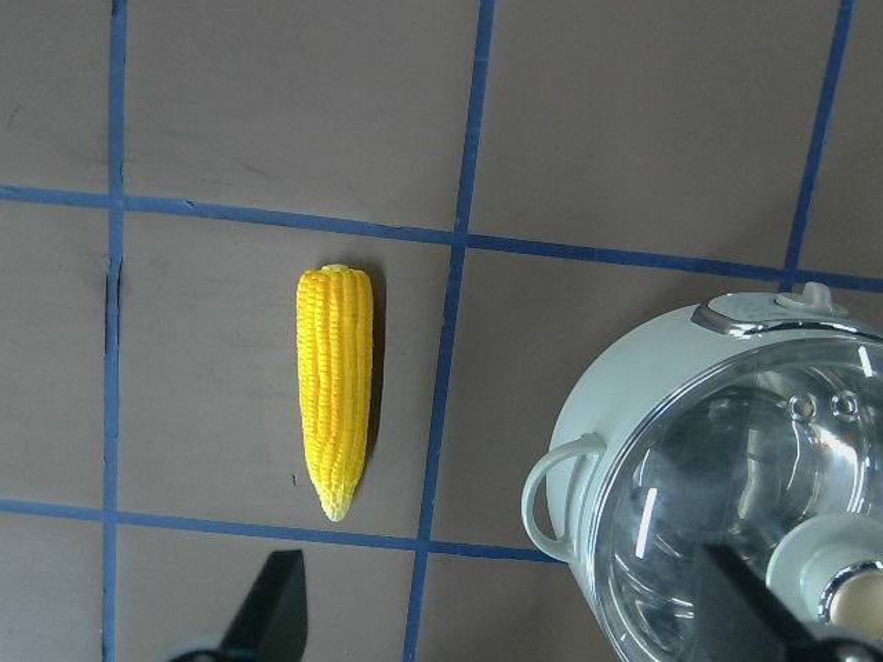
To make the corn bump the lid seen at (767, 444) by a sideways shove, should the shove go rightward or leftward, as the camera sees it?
rightward
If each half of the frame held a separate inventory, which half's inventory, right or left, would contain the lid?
right
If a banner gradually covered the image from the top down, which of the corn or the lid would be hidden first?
the corn
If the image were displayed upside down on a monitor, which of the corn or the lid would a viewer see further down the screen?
the corn
